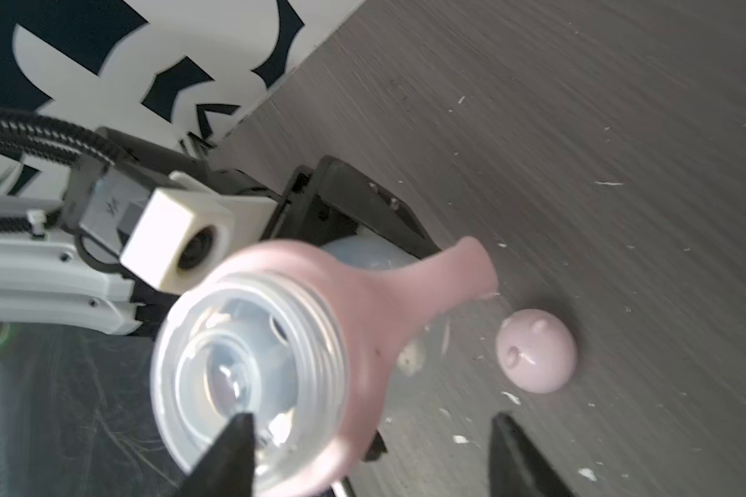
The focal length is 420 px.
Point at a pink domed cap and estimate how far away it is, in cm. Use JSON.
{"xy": [536, 346], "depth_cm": 34.6}
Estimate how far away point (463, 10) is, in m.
0.565
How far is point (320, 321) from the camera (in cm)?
10.6
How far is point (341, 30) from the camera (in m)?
0.647
